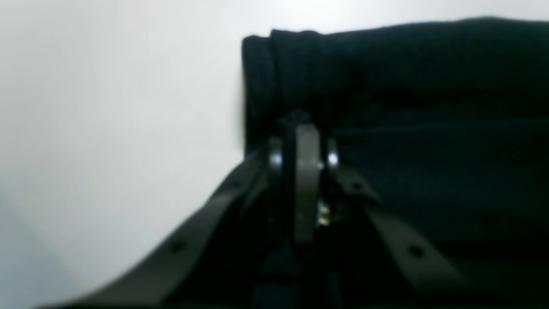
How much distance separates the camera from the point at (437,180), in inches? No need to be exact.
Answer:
5 inches.
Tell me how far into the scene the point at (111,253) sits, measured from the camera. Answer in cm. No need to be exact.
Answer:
15 centimetres.
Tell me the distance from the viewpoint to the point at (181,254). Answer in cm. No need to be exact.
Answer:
6 centimetres.
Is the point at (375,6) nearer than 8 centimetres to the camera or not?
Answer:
No.
